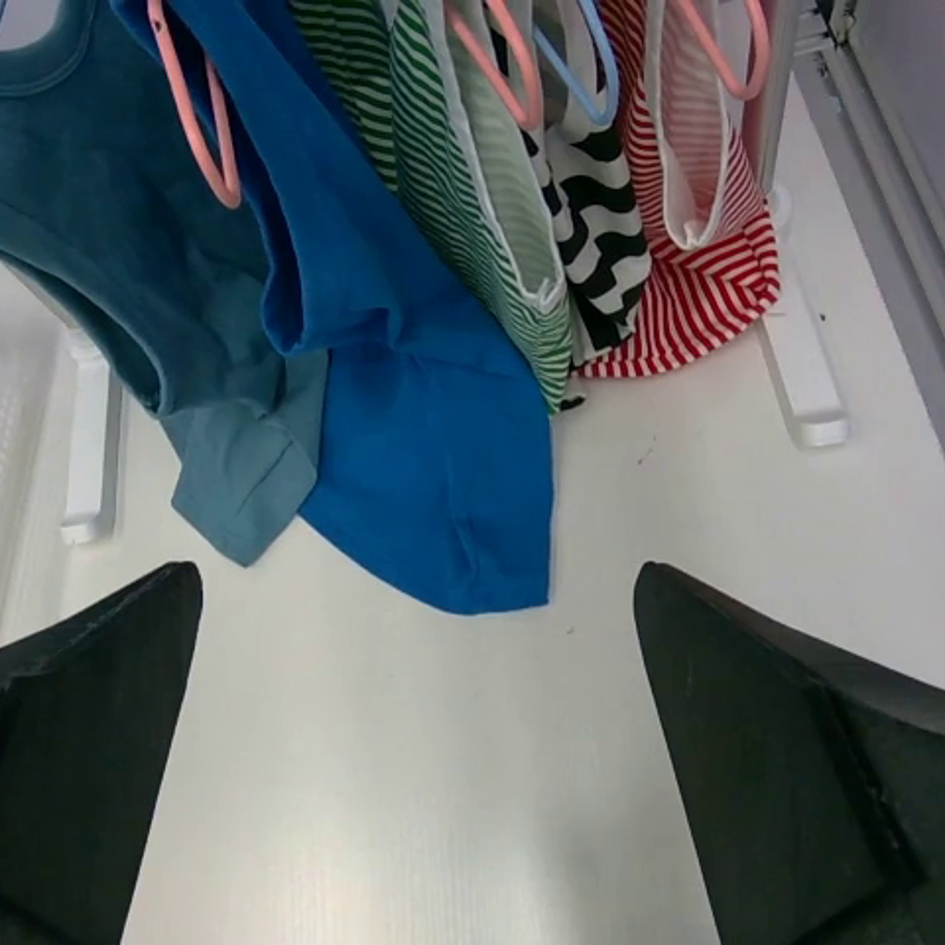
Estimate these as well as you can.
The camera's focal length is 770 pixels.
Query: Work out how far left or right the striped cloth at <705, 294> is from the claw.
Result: right: 7.4 inches
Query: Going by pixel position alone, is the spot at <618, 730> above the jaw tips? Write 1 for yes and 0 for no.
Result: 0
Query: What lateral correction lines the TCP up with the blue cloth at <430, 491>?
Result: right: 0.3 inches
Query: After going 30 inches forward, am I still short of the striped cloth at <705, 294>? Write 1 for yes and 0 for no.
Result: 0
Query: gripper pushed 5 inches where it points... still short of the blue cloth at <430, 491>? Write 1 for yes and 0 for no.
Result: 1
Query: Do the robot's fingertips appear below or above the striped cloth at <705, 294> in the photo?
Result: below
